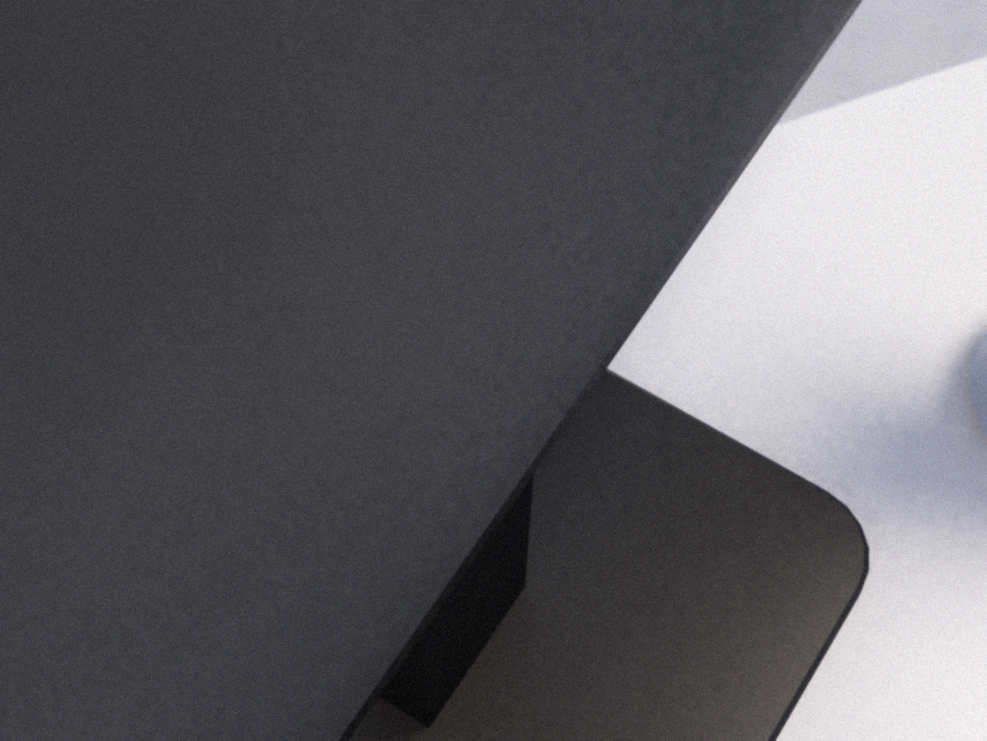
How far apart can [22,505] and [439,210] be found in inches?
3.88

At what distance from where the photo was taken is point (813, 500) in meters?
0.586

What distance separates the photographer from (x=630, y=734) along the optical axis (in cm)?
54.8

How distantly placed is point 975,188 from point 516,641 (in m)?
0.245

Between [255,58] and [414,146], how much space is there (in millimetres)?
60

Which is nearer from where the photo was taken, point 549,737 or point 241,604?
point 241,604

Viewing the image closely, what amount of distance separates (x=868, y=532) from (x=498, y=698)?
13.6 centimetres

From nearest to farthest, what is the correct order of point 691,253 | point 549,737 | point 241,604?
point 241,604, point 549,737, point 691,253

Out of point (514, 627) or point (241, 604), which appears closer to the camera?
point (241, 604)

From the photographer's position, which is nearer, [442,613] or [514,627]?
[442,613]

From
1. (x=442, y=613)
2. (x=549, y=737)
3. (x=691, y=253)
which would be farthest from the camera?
(x=691, y=253)

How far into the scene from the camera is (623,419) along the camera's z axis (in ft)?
1.964

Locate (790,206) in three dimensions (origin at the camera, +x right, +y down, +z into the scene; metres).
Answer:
(0.107, -0.059, 0.652)

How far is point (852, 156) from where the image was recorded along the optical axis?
663 mm

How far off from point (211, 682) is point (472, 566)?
0.188m

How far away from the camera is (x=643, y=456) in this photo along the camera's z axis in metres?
0.592

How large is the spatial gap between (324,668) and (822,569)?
0.828ft

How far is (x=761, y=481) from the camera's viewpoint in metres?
0.589

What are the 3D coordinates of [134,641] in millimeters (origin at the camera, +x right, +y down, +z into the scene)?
(-52, 39, 262)

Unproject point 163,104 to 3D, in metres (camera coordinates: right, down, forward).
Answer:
(-0.035, -0.028, 0.190)

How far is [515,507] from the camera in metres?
0.497

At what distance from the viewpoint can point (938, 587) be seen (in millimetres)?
582

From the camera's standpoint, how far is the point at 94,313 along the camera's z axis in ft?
0.657
